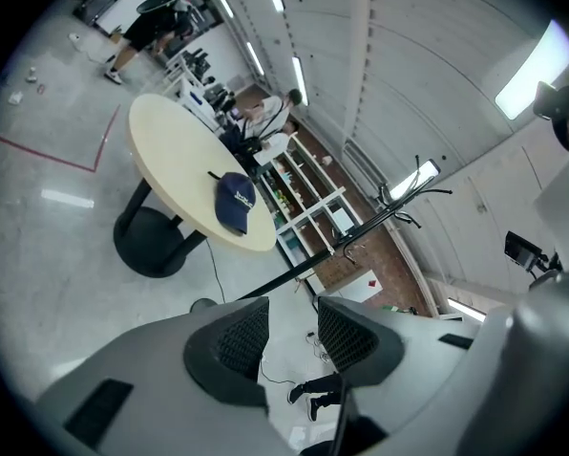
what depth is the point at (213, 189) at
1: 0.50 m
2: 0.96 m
1
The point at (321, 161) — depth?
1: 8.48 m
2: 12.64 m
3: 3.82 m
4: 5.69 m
3
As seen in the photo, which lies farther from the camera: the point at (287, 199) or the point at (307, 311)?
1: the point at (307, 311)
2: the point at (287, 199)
2
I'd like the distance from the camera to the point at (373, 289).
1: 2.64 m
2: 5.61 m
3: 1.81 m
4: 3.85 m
1
